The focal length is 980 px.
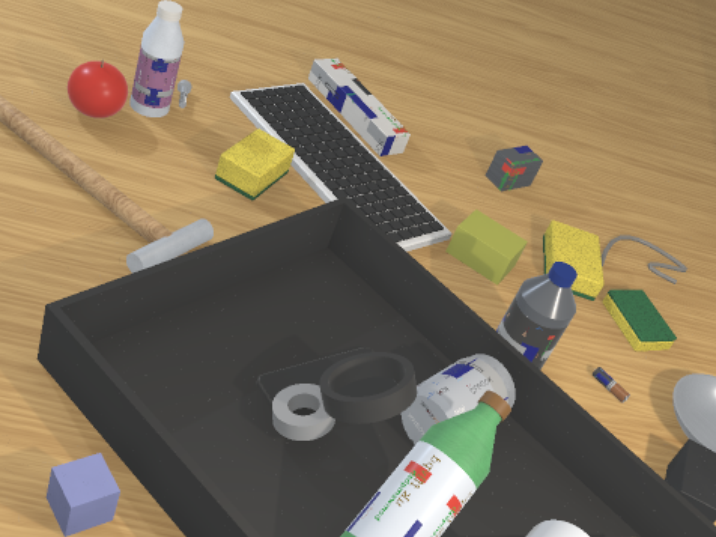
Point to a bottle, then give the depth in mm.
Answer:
(158,62), 1262 mm

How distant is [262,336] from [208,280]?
0.084m

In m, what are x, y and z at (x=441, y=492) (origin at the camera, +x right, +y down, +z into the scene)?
(0.073, 0.195, 0.854)

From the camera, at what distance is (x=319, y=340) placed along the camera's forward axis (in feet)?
3.591

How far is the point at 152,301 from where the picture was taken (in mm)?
1023

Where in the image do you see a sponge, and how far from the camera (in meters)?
(575, 253), 1.327 meters

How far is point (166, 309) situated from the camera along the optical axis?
1.051 meters

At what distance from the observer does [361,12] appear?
175.2cm

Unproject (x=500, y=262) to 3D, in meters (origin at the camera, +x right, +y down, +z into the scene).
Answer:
(0.184, -0.008, 1.256)

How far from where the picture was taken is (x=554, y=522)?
2.822 feet

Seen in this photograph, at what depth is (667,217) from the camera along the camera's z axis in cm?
154.6

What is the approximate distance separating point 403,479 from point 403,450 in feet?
0.493

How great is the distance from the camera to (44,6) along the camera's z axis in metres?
1.438

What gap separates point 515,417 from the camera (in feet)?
3.585
